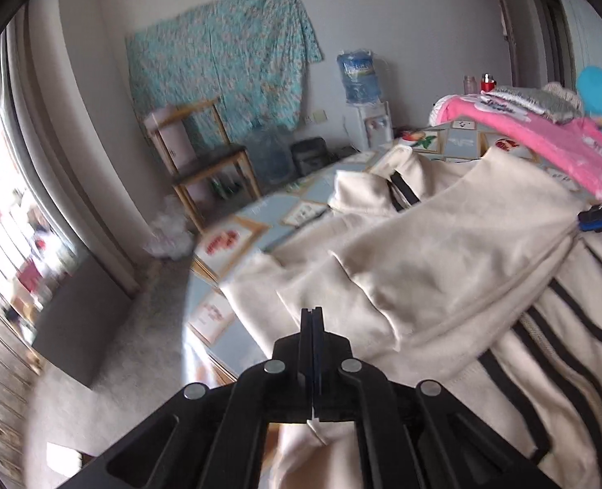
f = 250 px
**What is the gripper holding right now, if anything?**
The gripper doesn't appear to be holding anything; its closed tips are in front of the cream garment.

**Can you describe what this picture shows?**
A cream garment with dark stripes is spread over a table with a patterned cover, with a pink cloth at the far end, a wooden chair, a water dispenser and a teal floral cloth on the wall behind, and a black gripper in the foreground.

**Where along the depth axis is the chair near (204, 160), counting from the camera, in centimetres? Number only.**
120.4

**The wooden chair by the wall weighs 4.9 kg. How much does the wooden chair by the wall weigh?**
The wooden chair by the wall weighs 4.9 kg.

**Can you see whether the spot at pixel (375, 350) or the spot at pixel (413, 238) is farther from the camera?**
spot at pixel (413, 238)

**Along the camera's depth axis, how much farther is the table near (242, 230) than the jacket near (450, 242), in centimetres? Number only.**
19.6

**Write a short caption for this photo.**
A cream garment with black stripes lies on a patterned table in a room, seen from above a black gripper.

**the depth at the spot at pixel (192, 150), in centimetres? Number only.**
152.3

